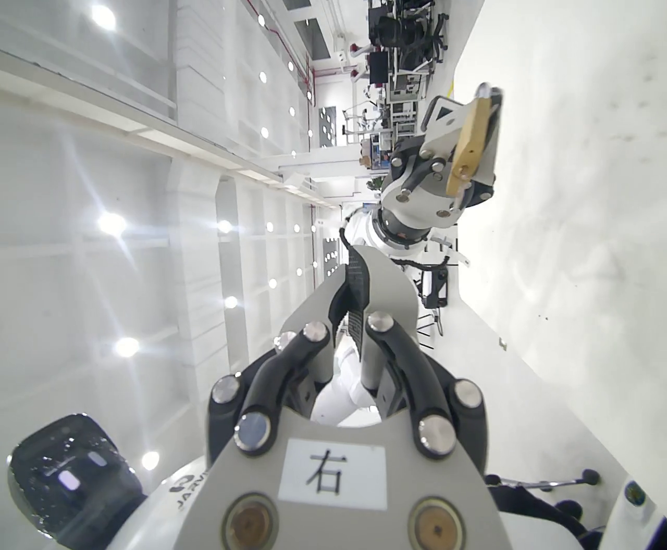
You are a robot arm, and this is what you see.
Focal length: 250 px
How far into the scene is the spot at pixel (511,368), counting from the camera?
~172 centimetres
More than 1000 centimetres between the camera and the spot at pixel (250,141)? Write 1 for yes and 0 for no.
0
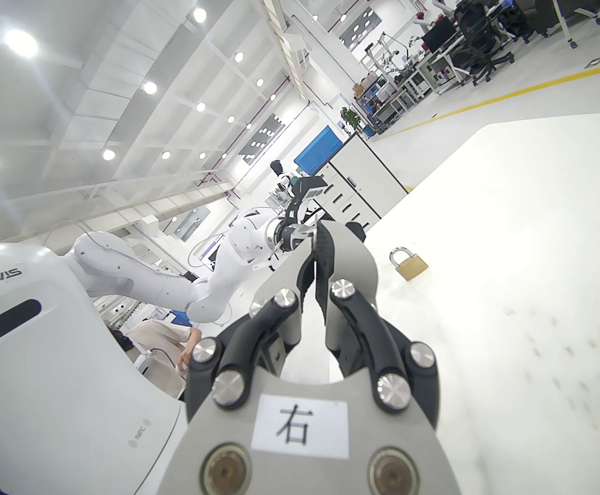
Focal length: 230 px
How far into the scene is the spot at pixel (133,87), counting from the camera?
~284 centimetres
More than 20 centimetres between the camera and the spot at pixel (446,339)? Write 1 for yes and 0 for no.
1
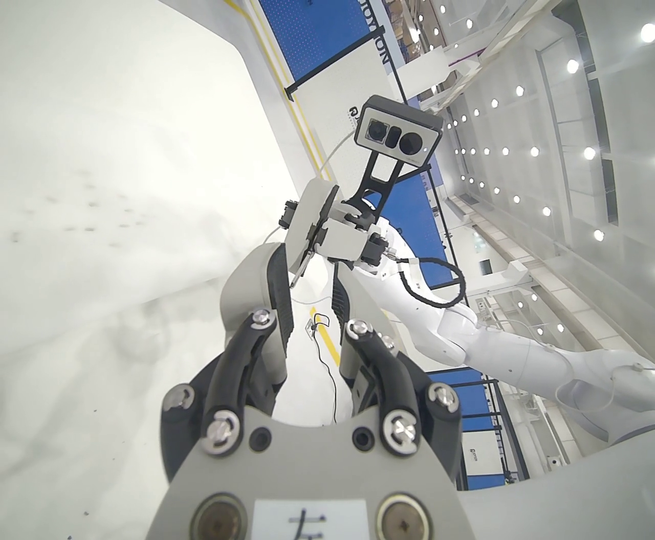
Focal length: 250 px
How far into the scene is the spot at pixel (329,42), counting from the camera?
~234 centimetres
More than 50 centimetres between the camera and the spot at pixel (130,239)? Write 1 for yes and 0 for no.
0
